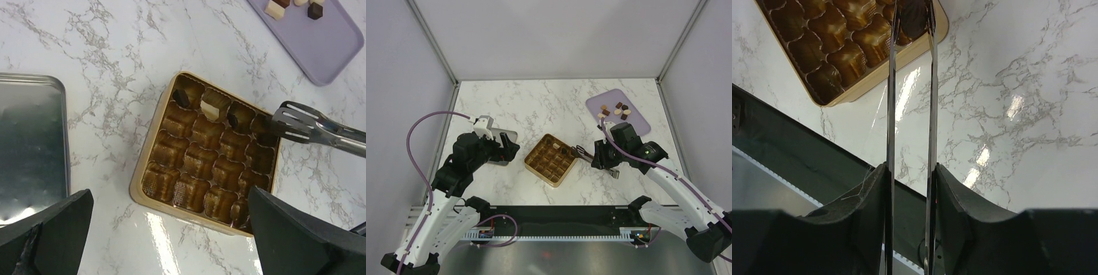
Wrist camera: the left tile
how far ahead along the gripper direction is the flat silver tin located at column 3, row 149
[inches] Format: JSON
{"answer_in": 5.3}
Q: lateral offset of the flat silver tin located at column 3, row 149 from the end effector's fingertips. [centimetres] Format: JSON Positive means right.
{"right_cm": -19.7}
